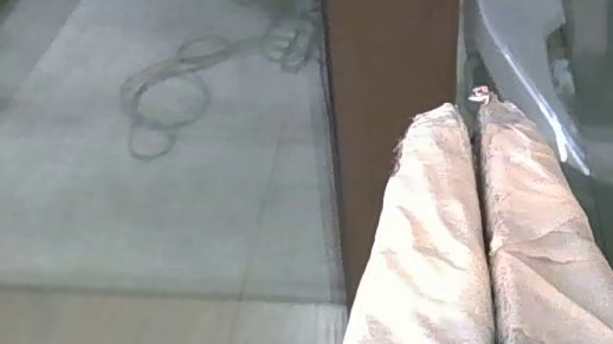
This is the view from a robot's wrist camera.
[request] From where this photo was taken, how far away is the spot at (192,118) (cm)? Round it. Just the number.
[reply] 60
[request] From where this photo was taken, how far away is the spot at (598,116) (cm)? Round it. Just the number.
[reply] 57
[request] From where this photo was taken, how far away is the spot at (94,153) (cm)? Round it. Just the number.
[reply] 64
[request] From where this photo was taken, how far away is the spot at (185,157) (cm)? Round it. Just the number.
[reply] 63
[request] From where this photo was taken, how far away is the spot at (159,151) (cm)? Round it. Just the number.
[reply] 63
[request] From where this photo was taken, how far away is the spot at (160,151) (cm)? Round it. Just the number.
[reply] 63
